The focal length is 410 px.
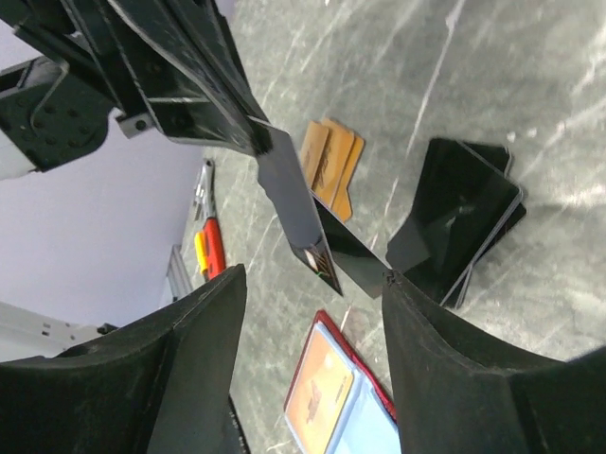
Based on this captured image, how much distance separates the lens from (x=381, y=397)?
25.2 centimetres

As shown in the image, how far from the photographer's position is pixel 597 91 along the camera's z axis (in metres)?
0.161

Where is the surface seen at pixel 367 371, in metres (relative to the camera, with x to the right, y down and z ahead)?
(0.043, 0.095, 0.267)

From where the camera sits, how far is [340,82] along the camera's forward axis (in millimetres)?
341

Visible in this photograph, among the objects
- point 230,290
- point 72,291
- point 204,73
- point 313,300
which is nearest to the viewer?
point 230,290

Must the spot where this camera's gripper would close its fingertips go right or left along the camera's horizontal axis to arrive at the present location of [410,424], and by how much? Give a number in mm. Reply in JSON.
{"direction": "right", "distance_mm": 21}

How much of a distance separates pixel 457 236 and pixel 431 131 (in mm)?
69

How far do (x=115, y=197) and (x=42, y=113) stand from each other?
1.543 feet

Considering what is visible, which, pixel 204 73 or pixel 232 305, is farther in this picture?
pixel 204 73

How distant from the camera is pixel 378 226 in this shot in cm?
27.8

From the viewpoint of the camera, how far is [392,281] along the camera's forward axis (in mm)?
125

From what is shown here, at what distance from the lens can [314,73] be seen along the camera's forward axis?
38.2 centimetres

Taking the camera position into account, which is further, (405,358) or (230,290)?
(230,290)

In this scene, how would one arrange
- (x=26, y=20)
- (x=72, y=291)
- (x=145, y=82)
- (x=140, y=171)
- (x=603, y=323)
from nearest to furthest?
(x=603, y=323), (x=145, y=82), (x=26, y=20), (x=140, y=171), (x=72, y=291)

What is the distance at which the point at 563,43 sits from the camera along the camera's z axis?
17.6 centimetres

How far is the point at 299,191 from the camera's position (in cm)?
18.0

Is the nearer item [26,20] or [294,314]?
[26,20]

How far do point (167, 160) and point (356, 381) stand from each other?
0.579 metres

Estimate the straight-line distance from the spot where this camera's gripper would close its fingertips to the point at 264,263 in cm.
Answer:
29.1

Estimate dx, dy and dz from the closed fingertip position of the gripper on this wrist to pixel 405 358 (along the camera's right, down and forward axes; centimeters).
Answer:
(2.1, 1.3, -5.5)

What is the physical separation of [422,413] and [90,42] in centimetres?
22.3

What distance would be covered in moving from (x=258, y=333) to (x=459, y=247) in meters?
0.273

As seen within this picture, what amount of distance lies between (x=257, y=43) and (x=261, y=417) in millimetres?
442

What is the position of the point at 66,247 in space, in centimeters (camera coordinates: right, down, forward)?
(-40.8, 3.5, 73.3)

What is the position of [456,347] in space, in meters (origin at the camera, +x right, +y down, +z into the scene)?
(0.029, 0.023, 0.076)

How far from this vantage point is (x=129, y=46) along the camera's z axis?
20.8 centimetres

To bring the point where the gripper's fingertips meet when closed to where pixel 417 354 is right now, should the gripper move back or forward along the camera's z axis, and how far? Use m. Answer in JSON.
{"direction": "back", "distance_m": 0.066}
